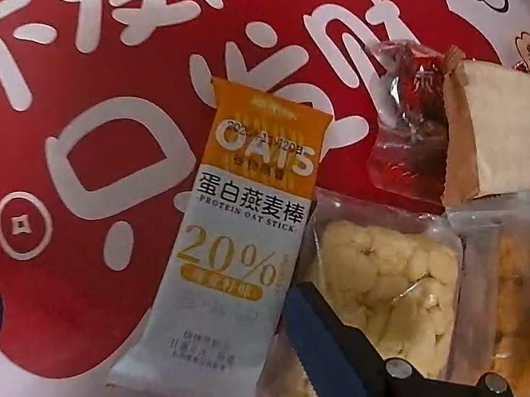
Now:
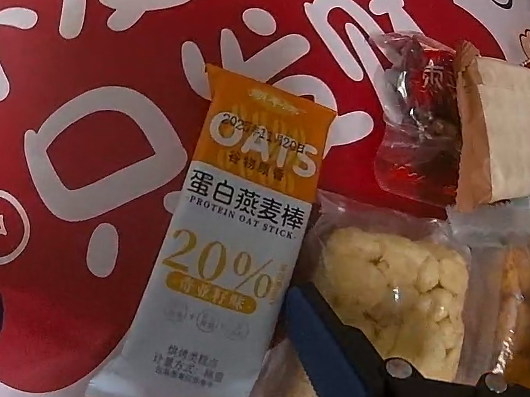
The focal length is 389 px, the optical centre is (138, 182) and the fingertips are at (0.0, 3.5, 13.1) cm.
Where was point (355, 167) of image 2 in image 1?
[350, 166]
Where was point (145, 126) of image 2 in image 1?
[157, 132]
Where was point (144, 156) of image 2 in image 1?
[156, 160]
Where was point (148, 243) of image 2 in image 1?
[161, 238]
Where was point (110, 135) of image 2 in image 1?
[125, 141]
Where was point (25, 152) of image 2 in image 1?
[47, 157]
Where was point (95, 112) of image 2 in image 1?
[111, 121]
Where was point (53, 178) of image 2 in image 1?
[72, 180]
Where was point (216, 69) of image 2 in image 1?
[221, 80]
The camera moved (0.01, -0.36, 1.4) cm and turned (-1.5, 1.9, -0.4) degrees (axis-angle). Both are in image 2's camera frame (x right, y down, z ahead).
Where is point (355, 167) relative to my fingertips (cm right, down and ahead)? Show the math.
In image 1: (350, 166)
Lens distortion: significant, but it mostly cancels in the depth
Without the rotation = (350, 166) rotated by (1.5, -1.9, 0.4) degrees = (334, 158)
Disparity in x = 334 - 355 = -21 px
Pixels from centre = 334 - 138 = 196 px
Depth = (focal length * move right - pixels from centre * move ahead) / disparity = (389 * 0.01 - 196 * 1.4) / (-21) = (3.89 - 274.4) / (-21) = -270.51 / (-21) = 12.9 cm
Right of the camera ≈ 8.1 cm
Down from the camera ≈ -0.6 cm
From the fingertips = (right, down, depth) - fingertips = (8.1, -0.6, 12.9) - (0.0, 3.5, 13.1) = (8.1, -4.1, -0.2) cm
Would closing now pinch that exact spot? no
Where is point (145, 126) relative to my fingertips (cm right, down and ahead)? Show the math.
In image 1: (157, 132)
Lens distortion: small
Without the rotation = (157, 132) rotated by (1.5, -1.9, 0.4) degrees = (145, 122)
Disparity in y = 122 - 126 = -4 px, too small to triangulate
Depth by eye ≈ 15.0 cm
Right of the camera = (x - centre x) * depth / focal length = (145 - 138) * 15.0 / 389 = 0.3 cm
Down from the camera = (y - centre y) * depth / focal length = (126 - 182) * 15.0 / 389 = -2.2 cm
From the fingertips = (right, down, depth) - fingertips = (0.3, -2.2, 15.0) - (0.0, 3.5, 13.1) = (0.3, -5.7, 1.9) cm
Would closing now pinch that exact spot? no
